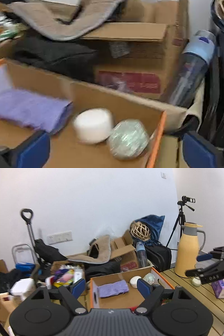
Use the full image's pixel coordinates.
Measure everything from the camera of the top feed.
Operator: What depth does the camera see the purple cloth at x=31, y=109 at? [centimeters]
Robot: 44.3 cm
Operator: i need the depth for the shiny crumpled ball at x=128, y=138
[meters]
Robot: 0.398 m
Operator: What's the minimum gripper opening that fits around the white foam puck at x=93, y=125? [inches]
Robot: 2.5 in
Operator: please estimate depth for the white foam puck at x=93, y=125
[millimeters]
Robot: 433 mm
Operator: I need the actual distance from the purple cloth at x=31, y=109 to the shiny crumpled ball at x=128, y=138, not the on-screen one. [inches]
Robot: 6.8 in
